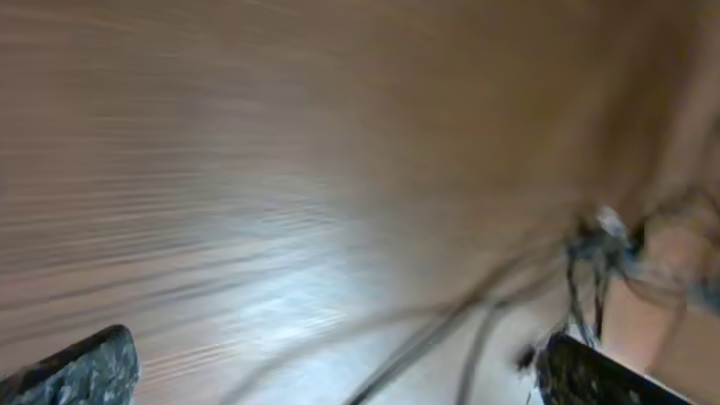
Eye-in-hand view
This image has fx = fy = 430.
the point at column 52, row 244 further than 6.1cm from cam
yes

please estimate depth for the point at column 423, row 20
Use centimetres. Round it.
~16cm

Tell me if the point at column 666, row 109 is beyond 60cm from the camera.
no

